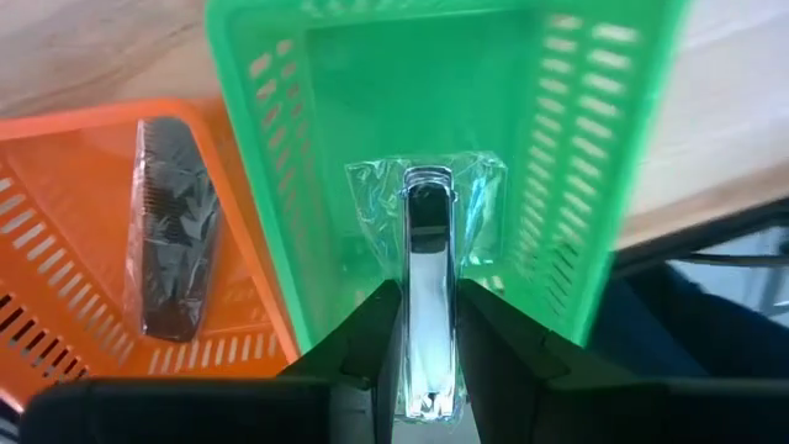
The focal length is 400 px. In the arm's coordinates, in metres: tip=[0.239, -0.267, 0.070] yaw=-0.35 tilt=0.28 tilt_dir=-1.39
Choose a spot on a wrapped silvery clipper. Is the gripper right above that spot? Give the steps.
Wrapped silvery clipper: at (427, 258)
Spot straight below the gripper: (433, 295)
Error right in the image ≈ -0.003 m
Error up in the image ≈ 0.013 m
Image right, in the arm's axes = (cos(yaw), sin(yaw)) = (cos(-0.35), sin(-0.35)) = (0.939, -0.343)
Image up, in the arm's axes = (-sin(yaw), cos(yaw)) = (0.343, 0.939)
Move = error right * image right + error up * image up = -0.003 * (0.939, -0.343) + 0.013 * (0.343, 0.939) = (0.002, 0.013) m
Goal = tip + move = (0.239, -0.267) + (0.002, 0.013) = (0.241, -0.254) m
Distance to move = sqrt(0.002^2 + 0.013^2) = 0.013 m
Lined up (within 0.02 m)? 0.013 < 0.02, so yes
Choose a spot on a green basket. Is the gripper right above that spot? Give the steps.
Green basket: at (561, 185)
Spot straight below the gripper: (433, 295)
Error right in the image ≈ 0.059 m
Error up in the image ≈ 0.005 m
Image right, in the arm's axes = (cos(yaw), sin(yaw)) = (cos(-0.35), sin(-0.35)) = (0.939, -0.343)
Image up, in the arm's axes = (-sin(yaw), cos(yaw)) = (0.343, 0.939)
Move = error right * image right + error up * image up = 0.059 * (0.939, -0.343) + 0.005 * (0.343, 0.939) = (0.057, -0.016) m
Goal = tip + move = (0.239, -0.267) + (0.057, -0.016) = (0.296, -0.283) m
Distance to move = sqrt(0.057^2 + (-0.016)^2) = 0.059 m
Lined up (within 0.02 m)? 0.059 >= 0.02, so no
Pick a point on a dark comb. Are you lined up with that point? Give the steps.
Dark comb: at (167, 228)
Spot straight below the gripper: (433, 295)
Error right in the image ≈ -0.100 m
Error up in the image ≈ -0.020 m, ignoring height (the point only appears above the landing spot because of the viewpoint)
Image right, in the arm's axes = (cos(yaw), sin(yaw)) = (cos(-0.35), sin(-0.35)) = (0.939, -0.343)
Image up, in the arm's axes = (-sin(yaw), cos(yaw)) = (0.343, 0.939)
Move = error right * image right + error up * image up = -0.100 * (0.939, -0.343) + (-0.020) * (0.343, 0.939) = (-0.101, 0.016) m
Goal = tip + move = (0.239, -0.267) + (-0.101, 0.016) = (0.138, -0.251) m
Distance to move = sqrt((-0.101)^2 + 0.016^2) = 0.102 m
Lined up (within 0.02 m)? 0.102 >= 0.02, so no
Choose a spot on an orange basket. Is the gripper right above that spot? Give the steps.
Orange basket: at (74, 160)
Spot straight below the gripper: (433, 295)
Error right in the image ≈ -0.127 m
Error up in the image ≈ 0.013 m
Image right, in the arm's axes = (cos(yaw), sin(yaw)) = (cos(-0.35), sin(-0.35)) = (0.939, -0.343)
Image up, in the arm's axes = (-sin(yaw), cos(yaw)) = (0.343, 0.939)
Move = error right * image right + error up * image up = -0.127 * (0.939, -0.343) + 0.013 * (0.343, 0.939) = (-0.115, 0.056) m
Goal = tip + move = (0.239, -0.267) + (-0.115, 0.056) = (0.124, -0.211) m
Distance to move = sqrt((-0.115)^2 + 0.056^2) = 0.128 m
Lined up (within 0.02 m)? 0.128 >= 0.02, so no
